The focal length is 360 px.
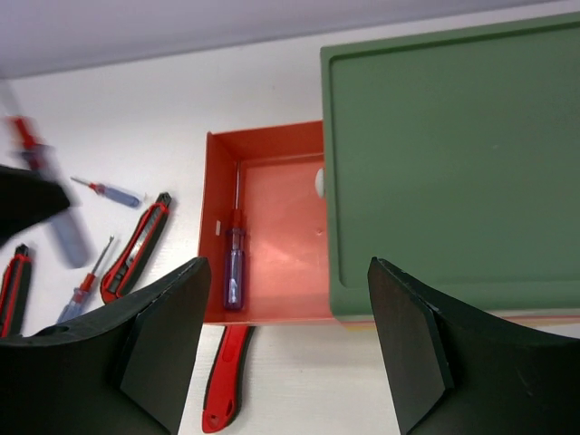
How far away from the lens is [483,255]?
0.186 meters

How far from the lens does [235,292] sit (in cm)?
33.7

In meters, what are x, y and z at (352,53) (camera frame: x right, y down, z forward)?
(0.046, -0.112, 0.245)

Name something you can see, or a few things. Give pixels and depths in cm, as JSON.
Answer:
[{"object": "drawer", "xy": [282, 227], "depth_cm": 36.6}]

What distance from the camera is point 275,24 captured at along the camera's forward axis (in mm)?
554

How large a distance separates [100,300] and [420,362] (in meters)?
0.461

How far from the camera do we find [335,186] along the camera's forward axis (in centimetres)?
21.7

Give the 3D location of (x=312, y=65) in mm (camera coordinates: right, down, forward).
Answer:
(37, -221, 523)

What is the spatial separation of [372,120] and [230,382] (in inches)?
11.87

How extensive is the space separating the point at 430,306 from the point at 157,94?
570 mm

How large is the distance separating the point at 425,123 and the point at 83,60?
0.636 metres

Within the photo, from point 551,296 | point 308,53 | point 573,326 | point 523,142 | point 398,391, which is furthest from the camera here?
point 308,53

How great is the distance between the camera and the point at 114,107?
0.567 m

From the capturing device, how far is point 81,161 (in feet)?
1.772

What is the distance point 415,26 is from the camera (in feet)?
1.688

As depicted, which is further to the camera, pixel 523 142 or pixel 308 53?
pixel 308 53

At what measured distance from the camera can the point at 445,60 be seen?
231 millimetres

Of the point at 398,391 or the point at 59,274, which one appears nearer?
the point at 398,391
